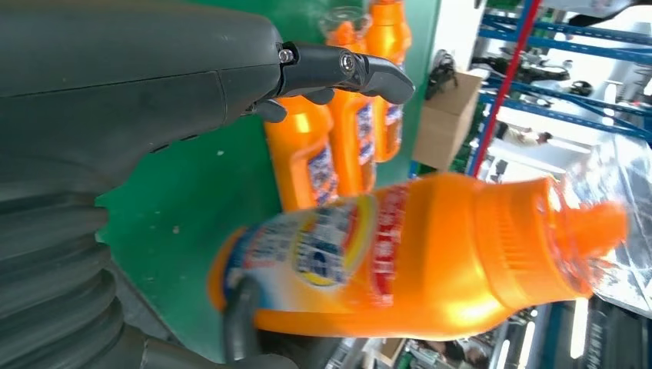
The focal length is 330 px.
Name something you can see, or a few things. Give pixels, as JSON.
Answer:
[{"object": "held bottle", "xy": [400, 254]}]

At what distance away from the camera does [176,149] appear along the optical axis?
0.985 feet

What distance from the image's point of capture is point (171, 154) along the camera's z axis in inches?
11.73
